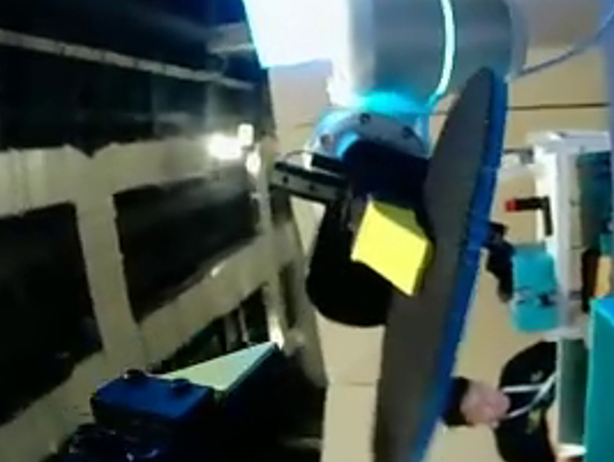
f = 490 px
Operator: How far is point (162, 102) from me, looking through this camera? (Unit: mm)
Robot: about 4690 millimetres
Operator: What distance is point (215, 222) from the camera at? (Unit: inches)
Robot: about 215.0 inches
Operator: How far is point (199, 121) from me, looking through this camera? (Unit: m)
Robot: about 5.187 metres
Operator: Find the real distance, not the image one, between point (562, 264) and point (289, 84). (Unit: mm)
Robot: about 1426 millimetres
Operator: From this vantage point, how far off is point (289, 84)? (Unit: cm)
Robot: about 219.9 centimetres
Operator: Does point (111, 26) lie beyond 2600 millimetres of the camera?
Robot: yes
